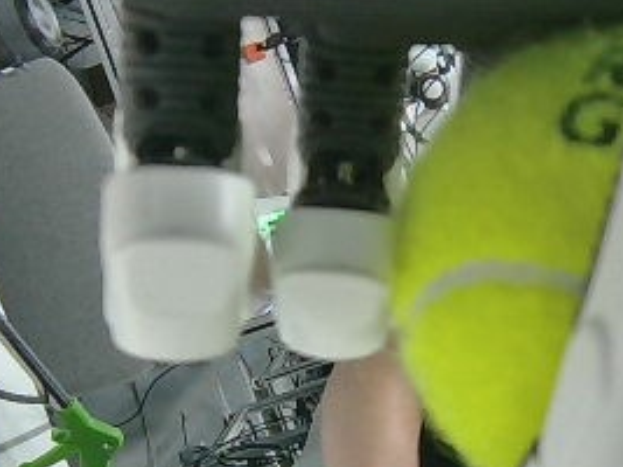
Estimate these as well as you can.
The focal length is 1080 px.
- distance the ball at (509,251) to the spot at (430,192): 1.3 centimeters
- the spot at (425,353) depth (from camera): 11.5 centimeters
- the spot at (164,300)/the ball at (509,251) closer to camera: the ball at (509,251)
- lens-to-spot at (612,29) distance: 10.2 centimeters
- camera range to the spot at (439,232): 11.1 centimeters
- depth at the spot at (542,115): 10.2 centimeters
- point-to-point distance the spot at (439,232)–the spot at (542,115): 1.7 centimeters
